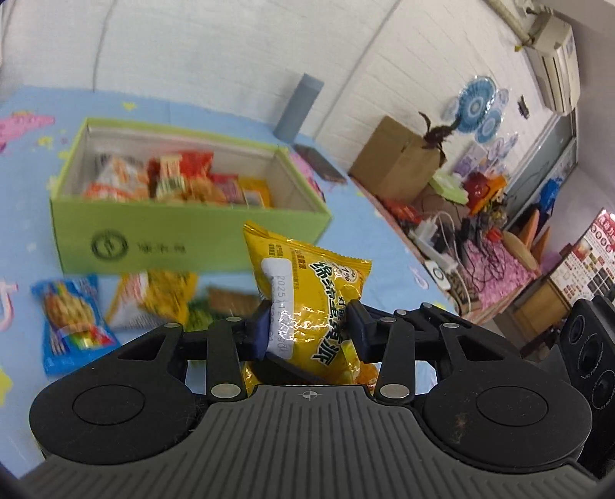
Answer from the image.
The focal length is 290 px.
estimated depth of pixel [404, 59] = 77 centimeters
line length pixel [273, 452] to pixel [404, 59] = 101 centimeters
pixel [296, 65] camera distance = 67 centimeters
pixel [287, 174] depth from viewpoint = 39 centimeters
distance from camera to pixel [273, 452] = 4 centimeters
